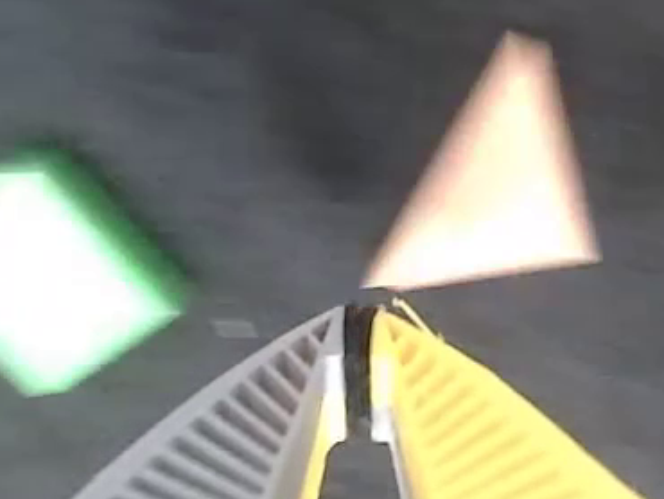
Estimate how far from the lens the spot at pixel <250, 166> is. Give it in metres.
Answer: It's roughly 0.141 m from the lens.
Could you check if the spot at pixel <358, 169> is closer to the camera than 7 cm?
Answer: no
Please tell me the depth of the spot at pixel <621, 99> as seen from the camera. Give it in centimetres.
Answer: The camera is 12.1 cm from the spot at pixel <621, 99>.
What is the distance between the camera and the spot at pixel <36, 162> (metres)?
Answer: Approximately 0.151 m.
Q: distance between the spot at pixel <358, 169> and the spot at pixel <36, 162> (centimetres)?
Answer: My estimate is 5.9 cm.
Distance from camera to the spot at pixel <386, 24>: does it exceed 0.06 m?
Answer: yes
